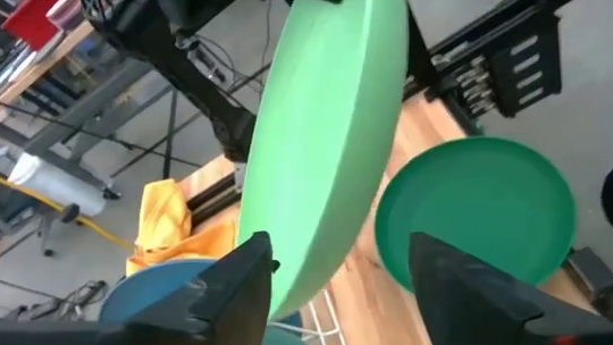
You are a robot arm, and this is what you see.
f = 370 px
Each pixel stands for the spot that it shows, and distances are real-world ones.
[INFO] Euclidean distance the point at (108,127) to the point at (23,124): 0.5 m.
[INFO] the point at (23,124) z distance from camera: 2.5 m.
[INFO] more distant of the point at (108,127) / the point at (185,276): The point at (108,127).
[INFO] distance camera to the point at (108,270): 2.4 m.
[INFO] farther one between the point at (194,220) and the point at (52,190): The point at (52,190).
